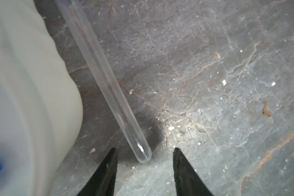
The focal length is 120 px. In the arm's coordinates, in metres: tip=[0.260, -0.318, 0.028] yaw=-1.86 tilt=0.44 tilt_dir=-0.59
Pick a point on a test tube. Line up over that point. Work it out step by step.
Test tube: at (99, 69)
Where the gripper would land: (141, 145)
Offset right in the picture ≈ -0.035 m
Offset up in the picture ≈ 0.063 m
Picture right, in the arm's axes = (cos(yaw), sin(yaw)) = (cos(-1.86), sin(-1.86)) = (-0.285, -0.958)
Picture up, in the arm's axes = (-sin(yaw), cos(yaw)) = (0.958, -0.285)
Move = offset right · picture right + offset up · picture up = -0.035 · (-0.285, -0.958) + 0.063 · (0.958, -0.285) = (0.070, 0.016) m
New position = tip + move = (0.260, -0.318) + (0.070, 0.016) = (0.330, -0.302) m
Length of the move = √(0.070² + 0.016²) = 0.072 m
Already lined up (within 0.02 m)? 0.072 ≥ 0.02, so no
